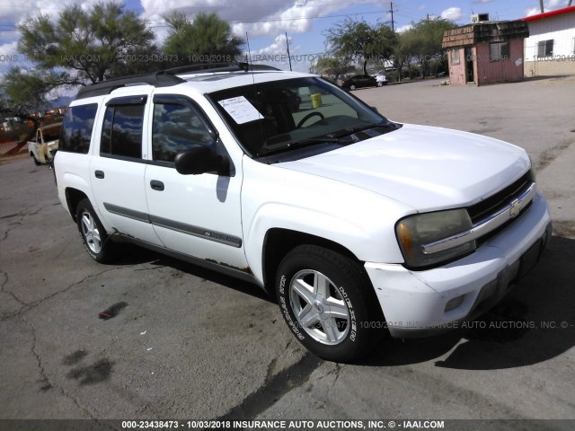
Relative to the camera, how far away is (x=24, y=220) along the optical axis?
8750mm

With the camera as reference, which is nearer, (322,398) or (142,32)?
(322,398)

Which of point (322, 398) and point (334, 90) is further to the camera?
point (334, 90)

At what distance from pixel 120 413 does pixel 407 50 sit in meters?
58.2

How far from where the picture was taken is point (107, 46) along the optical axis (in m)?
42.2

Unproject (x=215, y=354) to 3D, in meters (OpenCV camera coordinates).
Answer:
(-0.51, 0.98, 3.49)

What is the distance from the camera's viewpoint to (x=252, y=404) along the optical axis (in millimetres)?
2918

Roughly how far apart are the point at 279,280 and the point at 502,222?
1406 mm

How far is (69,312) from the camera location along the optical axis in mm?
4484

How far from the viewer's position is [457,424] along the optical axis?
2.53 meters

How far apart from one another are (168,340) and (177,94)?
74.3 inches

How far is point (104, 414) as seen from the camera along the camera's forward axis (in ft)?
9.83

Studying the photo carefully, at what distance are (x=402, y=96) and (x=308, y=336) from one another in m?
26.5

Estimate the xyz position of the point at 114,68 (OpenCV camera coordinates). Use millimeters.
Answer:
(-14925, -12677, 42781)

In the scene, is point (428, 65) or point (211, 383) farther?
point (428, 65)

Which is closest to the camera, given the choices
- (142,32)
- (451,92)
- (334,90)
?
(334,90)

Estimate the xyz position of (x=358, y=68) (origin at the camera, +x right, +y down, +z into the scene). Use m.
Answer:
(8.46, -17.39, 58.69)

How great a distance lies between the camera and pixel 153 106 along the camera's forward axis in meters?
4.07

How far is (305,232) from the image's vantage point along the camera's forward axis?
2.90 meters

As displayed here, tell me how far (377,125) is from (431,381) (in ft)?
6.81

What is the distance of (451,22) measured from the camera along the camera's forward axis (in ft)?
201

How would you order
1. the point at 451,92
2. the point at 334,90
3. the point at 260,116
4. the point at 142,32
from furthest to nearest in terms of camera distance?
the point at 142,32, the point at 451,92, the point at 334,90, the point at 260,116

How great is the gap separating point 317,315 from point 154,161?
6.19 feet
